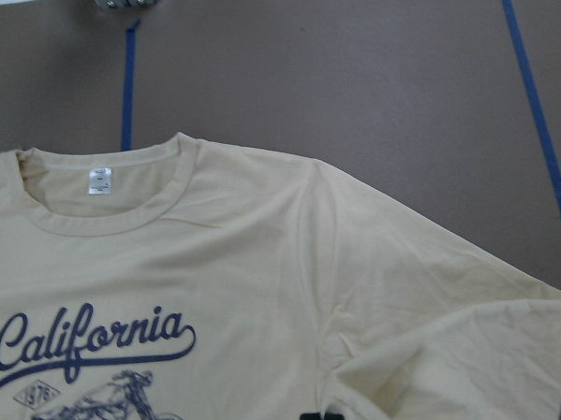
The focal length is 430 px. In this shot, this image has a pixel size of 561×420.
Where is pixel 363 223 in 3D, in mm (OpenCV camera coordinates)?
(75, 12, 388)

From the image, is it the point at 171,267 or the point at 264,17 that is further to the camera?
the point at 264,17

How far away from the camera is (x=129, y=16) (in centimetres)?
47.8

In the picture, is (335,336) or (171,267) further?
(171,267)

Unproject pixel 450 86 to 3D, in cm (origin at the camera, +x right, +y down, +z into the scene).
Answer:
(16.7, -12.1, 42.2)

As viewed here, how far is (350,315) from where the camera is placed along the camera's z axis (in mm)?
366

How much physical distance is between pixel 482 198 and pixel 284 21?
27.2cm

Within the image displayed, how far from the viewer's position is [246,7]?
18.53 inches

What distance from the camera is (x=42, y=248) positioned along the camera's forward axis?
40.5cm

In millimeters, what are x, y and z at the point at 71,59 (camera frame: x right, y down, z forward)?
(-226, -163, 468)

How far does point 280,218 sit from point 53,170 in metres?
0.231

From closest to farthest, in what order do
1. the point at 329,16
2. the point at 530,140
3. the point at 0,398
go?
the point at 0,398 → the point at 530,140 → the point at 329,16

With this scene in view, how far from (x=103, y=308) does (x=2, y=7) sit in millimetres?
379

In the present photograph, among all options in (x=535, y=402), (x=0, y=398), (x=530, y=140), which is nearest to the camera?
(x=535, y=402)

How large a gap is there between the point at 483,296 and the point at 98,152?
380 millimetres

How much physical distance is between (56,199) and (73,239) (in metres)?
0.046

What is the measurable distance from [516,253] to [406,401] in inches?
6.33

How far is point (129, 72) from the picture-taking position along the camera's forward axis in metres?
0.457

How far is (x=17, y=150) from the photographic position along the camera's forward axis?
0.428 metres

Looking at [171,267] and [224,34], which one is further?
[224,34]

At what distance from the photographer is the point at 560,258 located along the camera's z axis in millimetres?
366

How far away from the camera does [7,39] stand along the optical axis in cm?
48.3

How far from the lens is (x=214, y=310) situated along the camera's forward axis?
376 mm
